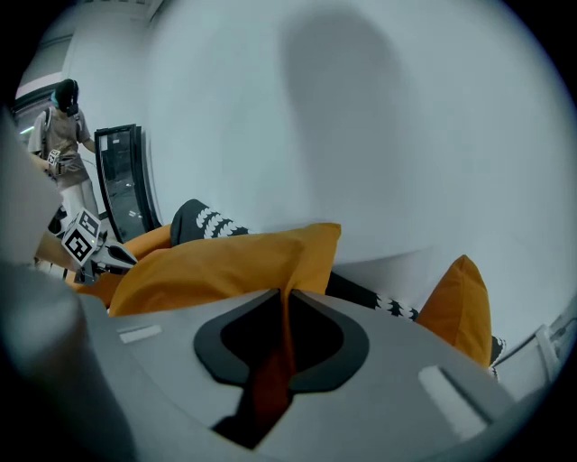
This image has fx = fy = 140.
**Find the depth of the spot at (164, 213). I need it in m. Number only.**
0.717

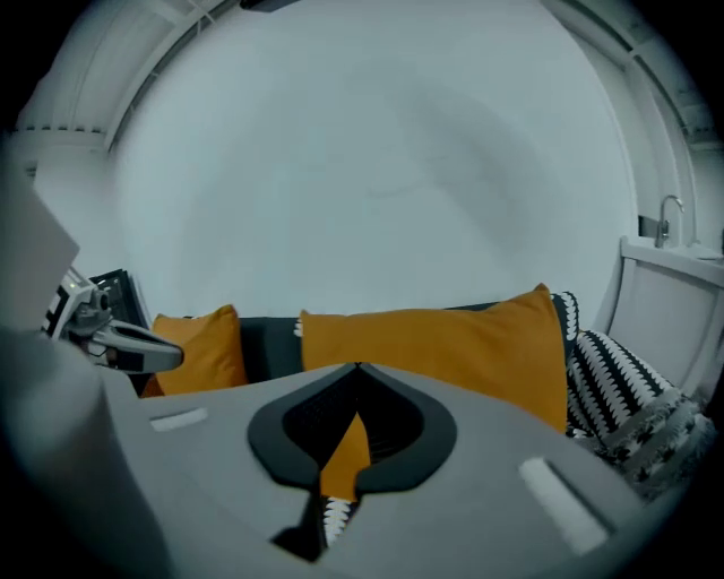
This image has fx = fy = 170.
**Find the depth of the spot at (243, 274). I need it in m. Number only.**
0.501

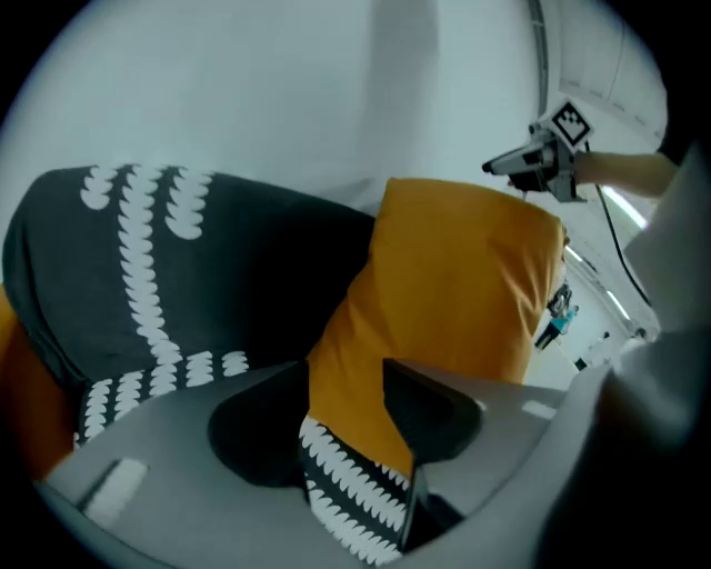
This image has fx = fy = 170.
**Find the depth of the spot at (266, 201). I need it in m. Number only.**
0.207

